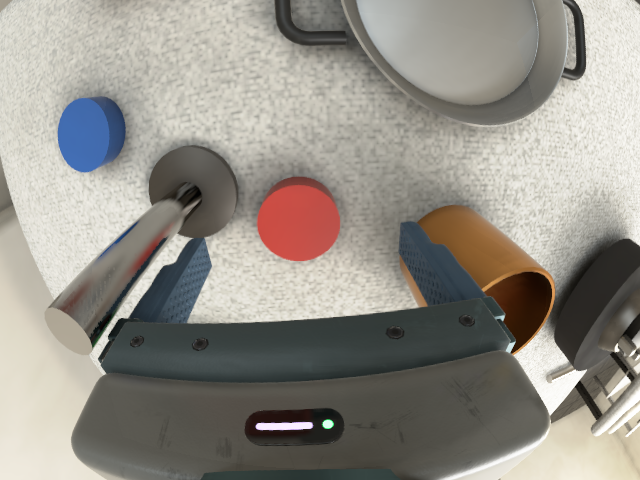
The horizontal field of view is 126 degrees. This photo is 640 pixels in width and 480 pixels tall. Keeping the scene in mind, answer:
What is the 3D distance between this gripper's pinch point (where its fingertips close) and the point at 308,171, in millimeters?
62

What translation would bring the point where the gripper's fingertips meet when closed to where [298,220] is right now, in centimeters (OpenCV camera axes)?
(-0.5, -1.6, 2.9)

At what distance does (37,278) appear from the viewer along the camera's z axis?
572 mm

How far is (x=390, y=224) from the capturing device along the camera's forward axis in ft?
0.728

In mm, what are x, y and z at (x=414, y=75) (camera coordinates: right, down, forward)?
(63, -110, 166)

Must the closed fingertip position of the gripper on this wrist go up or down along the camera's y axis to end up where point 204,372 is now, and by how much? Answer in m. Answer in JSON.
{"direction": "down", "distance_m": 0.029}

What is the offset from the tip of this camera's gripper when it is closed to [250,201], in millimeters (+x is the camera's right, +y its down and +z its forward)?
(-41, -31, 44)

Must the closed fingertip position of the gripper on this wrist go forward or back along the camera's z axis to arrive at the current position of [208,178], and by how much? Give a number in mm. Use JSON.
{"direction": "forward", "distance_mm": 22}

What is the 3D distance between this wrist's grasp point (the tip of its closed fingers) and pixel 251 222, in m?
0.068

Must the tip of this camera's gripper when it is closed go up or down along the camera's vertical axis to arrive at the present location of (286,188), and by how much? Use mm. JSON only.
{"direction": "up", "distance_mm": 35}

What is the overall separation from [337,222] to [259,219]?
52mm

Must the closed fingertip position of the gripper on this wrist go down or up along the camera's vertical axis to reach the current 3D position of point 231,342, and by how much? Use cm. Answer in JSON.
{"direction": "down", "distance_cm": 2.4}

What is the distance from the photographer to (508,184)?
210 mm

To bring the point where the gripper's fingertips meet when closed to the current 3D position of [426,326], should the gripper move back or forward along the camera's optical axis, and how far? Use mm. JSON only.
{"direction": "back", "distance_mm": 93}

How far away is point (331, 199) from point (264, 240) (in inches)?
2.11

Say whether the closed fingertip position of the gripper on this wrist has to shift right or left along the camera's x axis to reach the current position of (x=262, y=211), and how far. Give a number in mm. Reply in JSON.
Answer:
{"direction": "left", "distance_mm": 28}

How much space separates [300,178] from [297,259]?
5.7cm

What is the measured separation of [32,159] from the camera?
0.170 metres

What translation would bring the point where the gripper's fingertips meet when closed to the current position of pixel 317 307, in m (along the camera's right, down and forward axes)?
(0.007, 0.057, 0.092)

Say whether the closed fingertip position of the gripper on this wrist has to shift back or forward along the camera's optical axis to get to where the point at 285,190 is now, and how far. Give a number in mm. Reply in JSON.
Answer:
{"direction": "forward", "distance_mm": 19}
